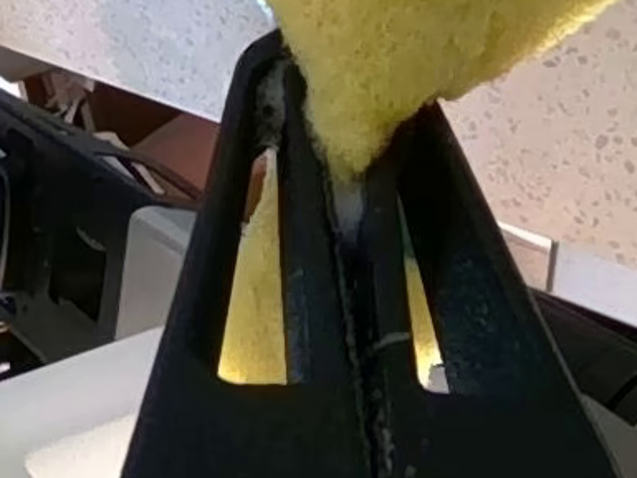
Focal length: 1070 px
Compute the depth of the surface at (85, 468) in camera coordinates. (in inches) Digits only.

15.7

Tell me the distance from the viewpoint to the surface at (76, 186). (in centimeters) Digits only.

67.0

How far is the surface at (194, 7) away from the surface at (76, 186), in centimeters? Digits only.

24.4

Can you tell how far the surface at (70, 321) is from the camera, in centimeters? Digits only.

69.8

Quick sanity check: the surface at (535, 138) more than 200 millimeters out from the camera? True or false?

True

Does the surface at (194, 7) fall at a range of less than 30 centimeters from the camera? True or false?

False

